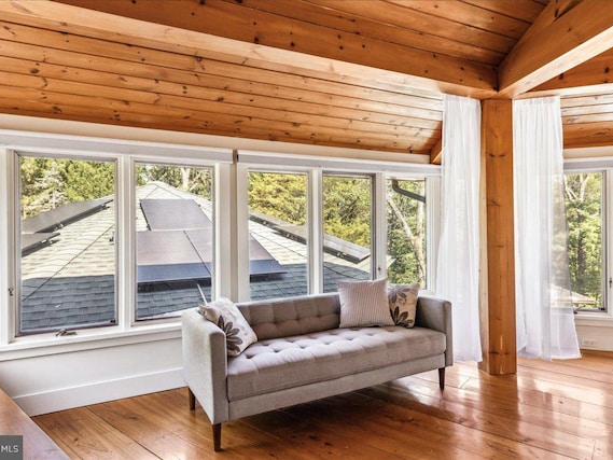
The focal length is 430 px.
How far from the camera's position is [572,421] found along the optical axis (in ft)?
9.27

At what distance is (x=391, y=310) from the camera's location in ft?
11.8

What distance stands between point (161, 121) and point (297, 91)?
3.67ft

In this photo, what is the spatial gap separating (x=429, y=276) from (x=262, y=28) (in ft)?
11.4

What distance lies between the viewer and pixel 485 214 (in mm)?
3726

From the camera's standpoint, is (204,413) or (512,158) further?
(512,158)

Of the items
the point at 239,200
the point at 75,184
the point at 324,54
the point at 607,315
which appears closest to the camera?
the point at 324,54

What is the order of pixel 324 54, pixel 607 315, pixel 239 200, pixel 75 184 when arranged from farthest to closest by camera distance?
pixel 607 315
pixel 239 200
pixel 75 184
pixel 324 54

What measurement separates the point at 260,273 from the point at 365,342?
1324 mm

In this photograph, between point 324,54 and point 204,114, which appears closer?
point 324,54

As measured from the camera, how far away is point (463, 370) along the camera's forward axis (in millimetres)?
3845

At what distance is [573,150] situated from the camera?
15.1 ft

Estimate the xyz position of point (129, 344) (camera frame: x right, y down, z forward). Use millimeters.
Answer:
(-1370, 885, 3284)

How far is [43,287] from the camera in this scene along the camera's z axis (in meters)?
3.11

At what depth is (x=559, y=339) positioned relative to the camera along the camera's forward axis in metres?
3.84

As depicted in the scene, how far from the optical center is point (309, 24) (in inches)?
105

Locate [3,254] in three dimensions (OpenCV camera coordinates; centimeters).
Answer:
(-209, 17, 290)

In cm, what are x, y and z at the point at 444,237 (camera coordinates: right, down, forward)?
(120, 7, 378)

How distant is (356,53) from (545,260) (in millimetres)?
2496

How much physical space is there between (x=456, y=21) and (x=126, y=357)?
11.4ft

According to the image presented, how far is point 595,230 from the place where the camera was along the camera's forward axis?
15.1ft

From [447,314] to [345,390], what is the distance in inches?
42.6
